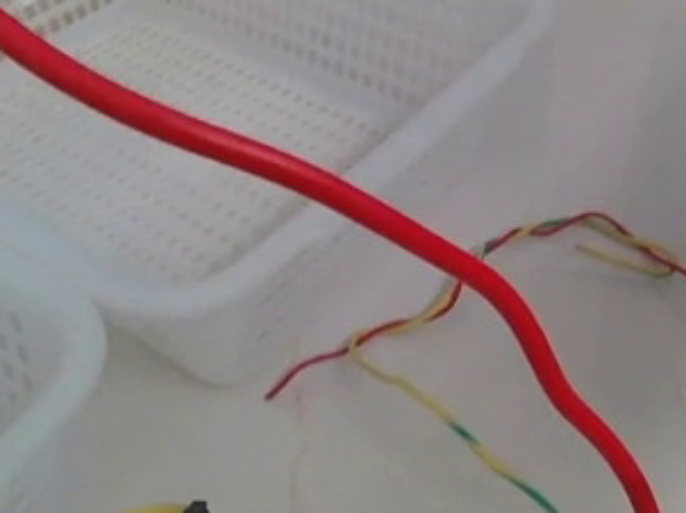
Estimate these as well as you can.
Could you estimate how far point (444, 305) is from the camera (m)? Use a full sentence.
From the lens, point (444, 305) is about 0.42m away.
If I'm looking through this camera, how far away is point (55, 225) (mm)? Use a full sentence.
The depth of point (55, 225) is 473mm.
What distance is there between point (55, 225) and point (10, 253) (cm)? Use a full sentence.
The real-world distance between point (55, 225) and point (10, 253) is approximately 16cm.
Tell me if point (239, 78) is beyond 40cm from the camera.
Yep
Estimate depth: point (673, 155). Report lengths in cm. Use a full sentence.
From the viewpoint of this photo, point (673, 155) is 48cm away.
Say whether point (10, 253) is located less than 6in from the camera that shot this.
Nope
